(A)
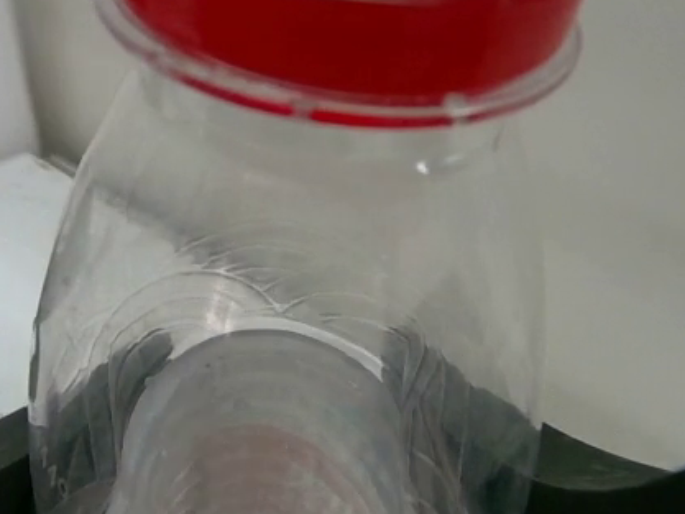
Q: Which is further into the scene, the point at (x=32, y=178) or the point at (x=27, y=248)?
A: The point at (x=32, y=178).
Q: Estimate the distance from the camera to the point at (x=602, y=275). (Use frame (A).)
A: 637 mm.
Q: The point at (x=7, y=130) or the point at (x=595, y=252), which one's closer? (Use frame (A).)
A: The point at (x=595, y=252).
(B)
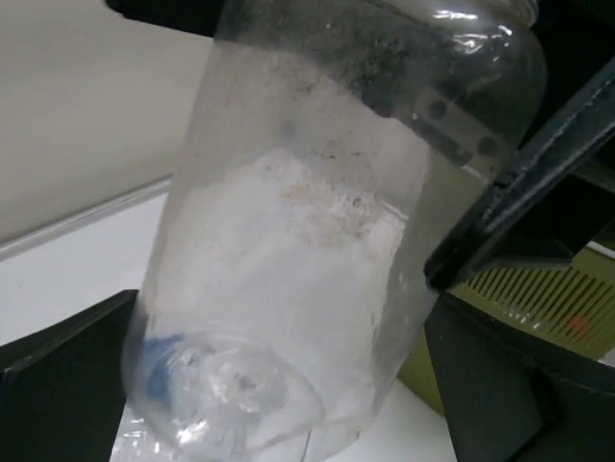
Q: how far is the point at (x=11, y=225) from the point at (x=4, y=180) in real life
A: 74 mm.
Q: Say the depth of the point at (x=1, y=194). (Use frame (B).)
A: 623 mm.
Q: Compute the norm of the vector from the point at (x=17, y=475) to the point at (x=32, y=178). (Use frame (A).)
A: 1027 mm.
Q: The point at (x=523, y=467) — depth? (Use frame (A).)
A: 72 mm.
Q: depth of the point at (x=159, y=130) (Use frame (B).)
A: 769 mm.
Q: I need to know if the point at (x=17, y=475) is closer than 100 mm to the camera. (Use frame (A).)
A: Yes.
